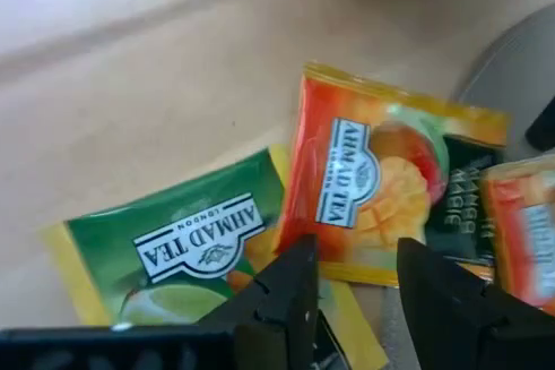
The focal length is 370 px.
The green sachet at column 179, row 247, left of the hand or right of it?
left
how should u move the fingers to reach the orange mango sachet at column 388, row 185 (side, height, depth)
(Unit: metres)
Should be 0.009 metres right, 0.016 metres up and 0.015 metres forward.
